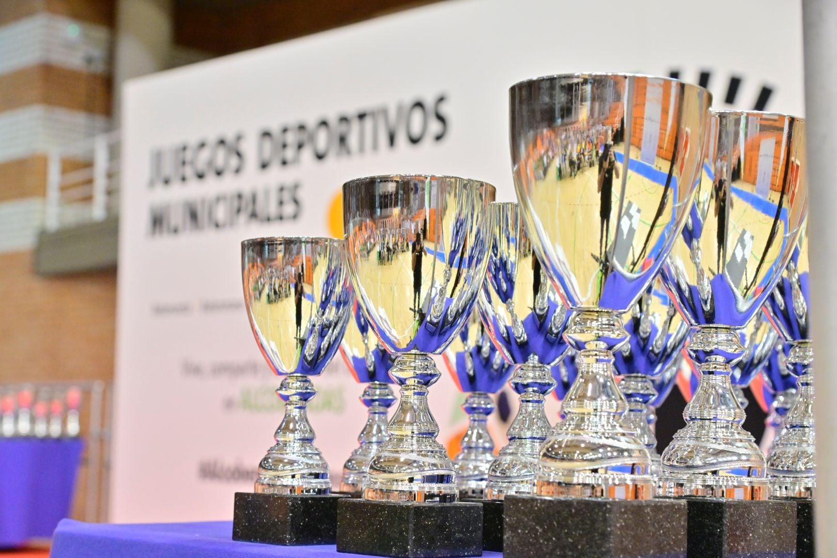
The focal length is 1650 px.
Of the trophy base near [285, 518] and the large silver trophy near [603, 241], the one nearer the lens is the large silver trophy.
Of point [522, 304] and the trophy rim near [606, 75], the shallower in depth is the trophy rim near [606, 75].
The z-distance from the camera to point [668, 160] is 1149 mm.
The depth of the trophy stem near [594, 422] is 1154 mm.
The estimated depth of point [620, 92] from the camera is 1139 mm.
